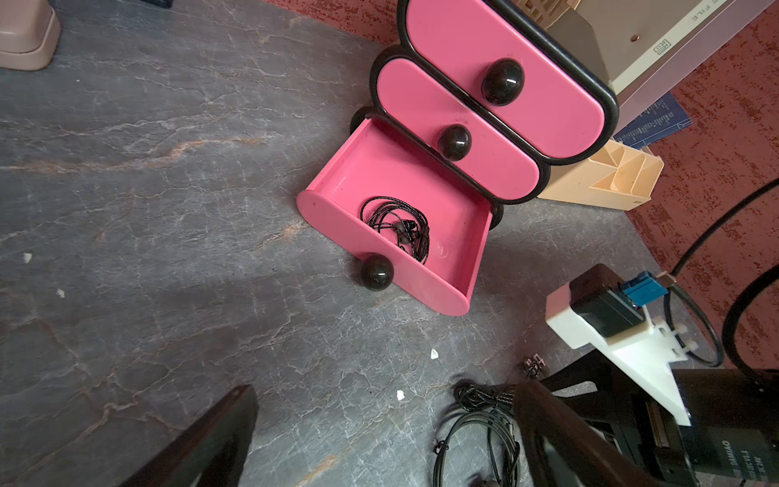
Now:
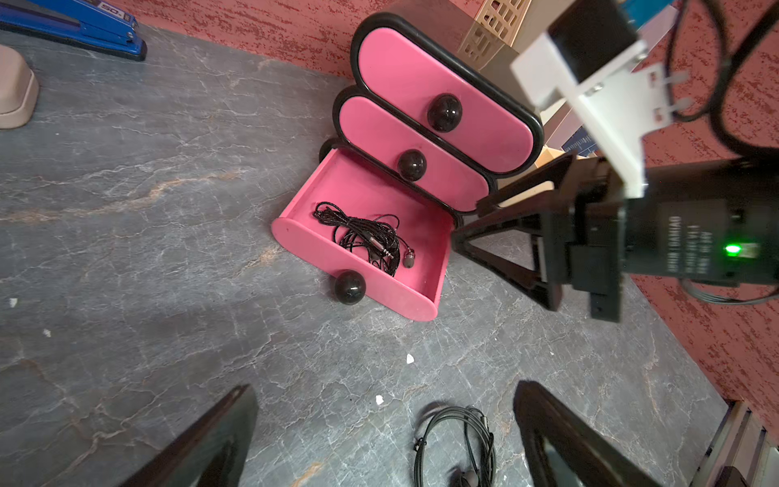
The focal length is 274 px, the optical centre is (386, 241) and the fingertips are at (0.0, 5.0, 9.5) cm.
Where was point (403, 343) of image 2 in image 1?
[427, 337]
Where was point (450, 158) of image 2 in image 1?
[499, 137]
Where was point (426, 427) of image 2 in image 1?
[449, 430]
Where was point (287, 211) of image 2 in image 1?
[315, 183]
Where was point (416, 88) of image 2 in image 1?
[472, 51]
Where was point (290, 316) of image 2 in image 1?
[311, 297]
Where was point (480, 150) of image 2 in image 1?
[537, 130]
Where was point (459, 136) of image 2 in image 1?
[515, 111]
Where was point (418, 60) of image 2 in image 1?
[479, 15]
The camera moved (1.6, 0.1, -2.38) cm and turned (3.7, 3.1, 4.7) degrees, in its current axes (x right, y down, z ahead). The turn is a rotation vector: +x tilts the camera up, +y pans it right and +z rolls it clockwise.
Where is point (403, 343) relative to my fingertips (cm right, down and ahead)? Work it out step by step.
Match in image 1: (427, 337)
Lens distortion: small
Without the rotation = (427, 337) rotated by (-3.7, -3.1, -4.7) degrees = (421, 353)
Shift in x = 421 - 403 = 18 px
Pixels from centre = 421 - 386 = 35 px
Depth = (focal length × move right - pixels from centre × move ahead) / shift = (274 × 1.6 - 35 × (-2.38)) / 18 = (438.4 - (-83.3)) / 18 = 521.7 / 18 = 29.0 cm
Right of the camera ≈ 1.8 cm
Down from the camera ≈ 10.1 cm
Offset = (right, down, depth) - fingertips = (1.8, 10.1, 29.0) - (0.0, 5.0, 9.5) = (1.8, 5.1, 19.5) cm
Would closing now pinch that exact spot? no
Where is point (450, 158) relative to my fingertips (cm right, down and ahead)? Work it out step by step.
Match in image 1: (499, 137)
Lens distortion: small
Without the rotation = (499, 137) rotated by (-3.7, -3.1, -4.7) degrees = (472, 151)
Shift in x = 472 - 450 = 22 px
Pixels from centre = 472 - 386 = 86 px
Depth = (focal length × move right - pixels from centre × move ahead) / shift = (274 × 1.6 - 86 × (-2.38)) / 22 = (438.4 - (-204.68)) / 22 = 643.08 / 22 = 29.2 cm
Right of the camera ≈ 6.8 cm
Down from the camera ≈ -8.3 cm
Offset = (right, down, depth) - fingertips = (6.8, -8.3, 29.2) - (0.0, 5.0, 9.5) = (6.8, -13.3, 19.7) cm
Would closing now pinch that exact spot? no
